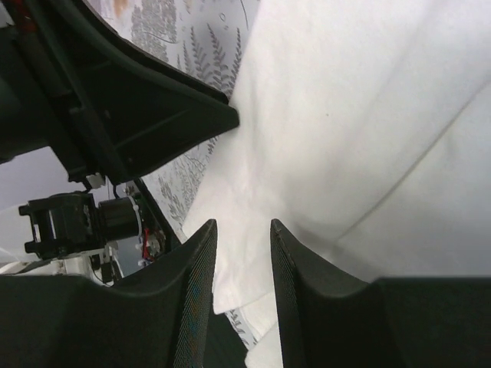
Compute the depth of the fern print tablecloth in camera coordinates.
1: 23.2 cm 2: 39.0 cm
1
